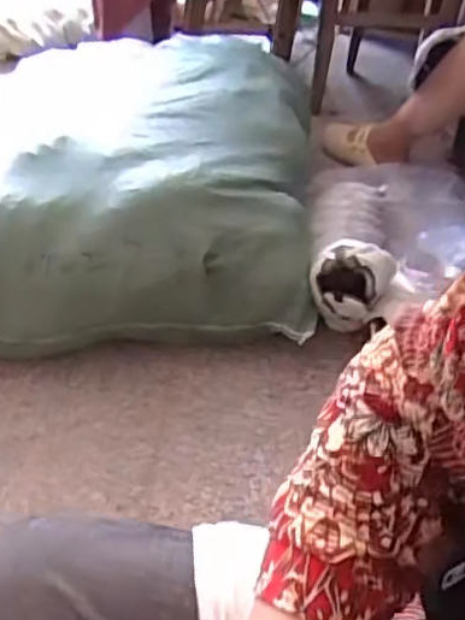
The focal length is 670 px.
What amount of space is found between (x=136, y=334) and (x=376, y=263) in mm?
422

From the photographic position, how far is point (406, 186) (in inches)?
61.76

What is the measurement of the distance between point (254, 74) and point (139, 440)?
0.786 m

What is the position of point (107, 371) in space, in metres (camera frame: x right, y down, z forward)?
(-0.227, 0.112, 1.195)

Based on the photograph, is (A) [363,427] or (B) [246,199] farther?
(B) [246,199]

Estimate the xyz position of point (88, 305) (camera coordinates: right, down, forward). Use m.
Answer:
(-0.237, -0.007, 1.086)

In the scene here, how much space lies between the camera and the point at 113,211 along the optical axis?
1.089 meters

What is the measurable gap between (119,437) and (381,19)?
4.855 feet

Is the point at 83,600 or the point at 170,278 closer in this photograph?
the point at 83,600

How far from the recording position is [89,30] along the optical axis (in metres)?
2.569

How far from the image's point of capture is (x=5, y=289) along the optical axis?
1088 mm

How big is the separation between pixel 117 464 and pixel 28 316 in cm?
29.2

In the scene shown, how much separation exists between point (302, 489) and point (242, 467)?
2.396 ft

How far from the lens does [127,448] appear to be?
1.073 meters

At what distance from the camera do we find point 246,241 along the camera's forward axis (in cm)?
112.4

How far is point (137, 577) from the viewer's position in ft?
1.462

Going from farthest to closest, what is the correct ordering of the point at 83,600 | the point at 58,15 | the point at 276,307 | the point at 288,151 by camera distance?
the point at 58,15, the point at 288,151, the point at 276,307, the point at 83,600

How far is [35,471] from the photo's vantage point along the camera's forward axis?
1.045 m

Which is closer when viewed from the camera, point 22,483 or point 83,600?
point 83,600

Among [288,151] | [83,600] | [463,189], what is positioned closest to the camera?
[83,600]

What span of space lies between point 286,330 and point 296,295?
0.066 meters

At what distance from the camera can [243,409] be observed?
1.126m

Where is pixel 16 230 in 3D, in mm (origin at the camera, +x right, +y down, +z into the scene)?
(-352, -128, 1072)
